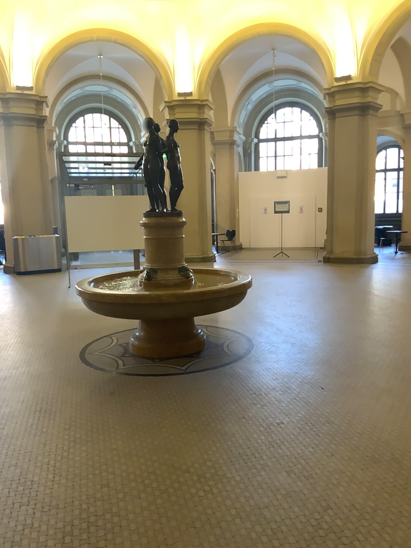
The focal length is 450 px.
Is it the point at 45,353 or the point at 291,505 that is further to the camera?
the point at 45,353

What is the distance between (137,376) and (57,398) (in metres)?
0.76

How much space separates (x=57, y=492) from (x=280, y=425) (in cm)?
153

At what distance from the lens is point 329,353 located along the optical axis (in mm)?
4695

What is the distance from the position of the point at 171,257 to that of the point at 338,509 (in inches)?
124

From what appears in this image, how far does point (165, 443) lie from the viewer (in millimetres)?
3029

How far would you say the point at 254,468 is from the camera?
270 cm

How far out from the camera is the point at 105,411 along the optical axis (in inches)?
139

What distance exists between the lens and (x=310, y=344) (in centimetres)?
498

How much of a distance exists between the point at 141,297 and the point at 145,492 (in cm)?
216

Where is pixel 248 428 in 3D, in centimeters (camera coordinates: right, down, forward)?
(31, 113, 321)

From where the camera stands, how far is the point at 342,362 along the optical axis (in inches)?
175

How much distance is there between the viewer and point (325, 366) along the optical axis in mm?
4359

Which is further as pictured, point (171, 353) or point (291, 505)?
point (171, 353)

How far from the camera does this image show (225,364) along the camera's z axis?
456 cm

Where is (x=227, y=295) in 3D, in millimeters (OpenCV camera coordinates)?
(228, 281, 4641)

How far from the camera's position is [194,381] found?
4.13m

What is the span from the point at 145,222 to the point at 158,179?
48 centimetres

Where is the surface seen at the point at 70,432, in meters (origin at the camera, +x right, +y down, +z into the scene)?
(-0.94, 1.16, 3.20)

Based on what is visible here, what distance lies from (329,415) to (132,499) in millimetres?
1606
